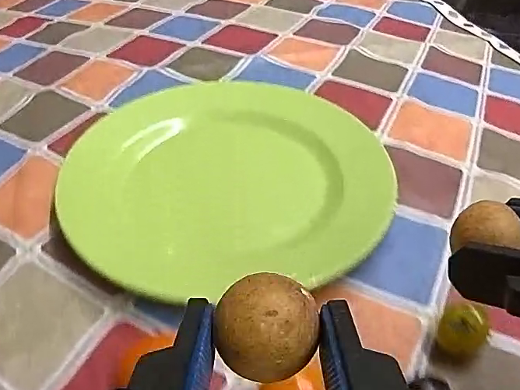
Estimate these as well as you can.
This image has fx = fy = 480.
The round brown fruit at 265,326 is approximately 25 mm in width.
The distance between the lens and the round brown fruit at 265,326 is 106 mm.
